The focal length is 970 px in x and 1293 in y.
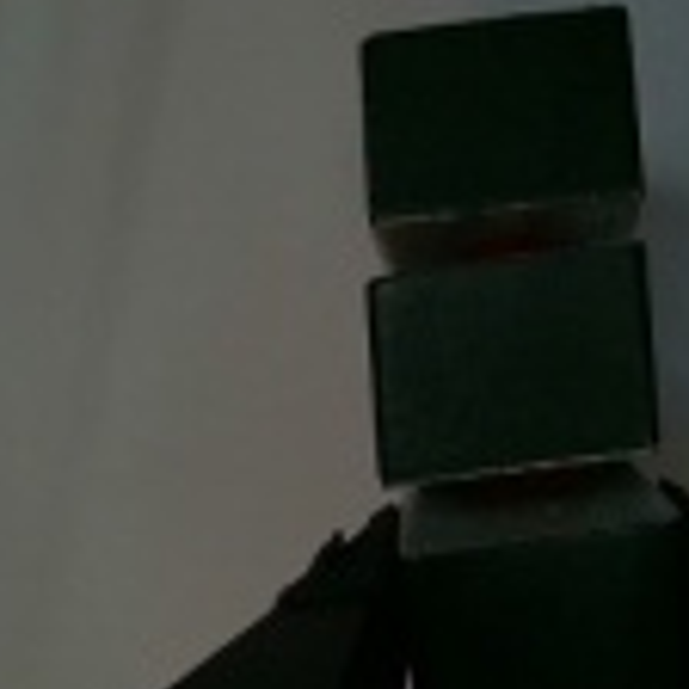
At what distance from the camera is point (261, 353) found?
0.21m

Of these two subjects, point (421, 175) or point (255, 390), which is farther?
point (255, 390)

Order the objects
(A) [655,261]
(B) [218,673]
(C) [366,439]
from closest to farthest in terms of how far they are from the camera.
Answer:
(B) [218,673], (A) [655,261], (C) [366,439]

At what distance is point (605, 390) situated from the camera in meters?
0.11

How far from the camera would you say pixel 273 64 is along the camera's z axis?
8.02 inches

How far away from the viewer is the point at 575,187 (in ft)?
0.36

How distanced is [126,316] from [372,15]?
0.246 ft

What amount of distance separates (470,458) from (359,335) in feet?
0.31

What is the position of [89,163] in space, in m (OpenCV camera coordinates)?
(-0.055, -0.029, 0.222)

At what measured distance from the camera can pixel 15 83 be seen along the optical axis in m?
0.23

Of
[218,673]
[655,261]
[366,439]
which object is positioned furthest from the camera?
[366,439]

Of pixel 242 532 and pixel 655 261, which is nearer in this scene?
pixel 655 261

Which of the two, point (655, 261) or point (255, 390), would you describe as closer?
point (655, 261)

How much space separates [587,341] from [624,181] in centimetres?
1.4

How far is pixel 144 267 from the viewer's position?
220 millimetres

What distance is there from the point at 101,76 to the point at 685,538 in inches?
6.00

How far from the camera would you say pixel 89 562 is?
0.770 feet

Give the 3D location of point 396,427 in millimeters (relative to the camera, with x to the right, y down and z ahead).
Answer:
(6, 7, 112)

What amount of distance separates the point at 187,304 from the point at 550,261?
0.400 feet

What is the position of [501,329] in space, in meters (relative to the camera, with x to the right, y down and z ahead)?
(0.018, -0.001, 0.110)

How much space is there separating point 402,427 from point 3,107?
0.15 metres

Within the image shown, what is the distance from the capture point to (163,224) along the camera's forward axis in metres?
0.22

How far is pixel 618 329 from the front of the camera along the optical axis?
0.356 ft
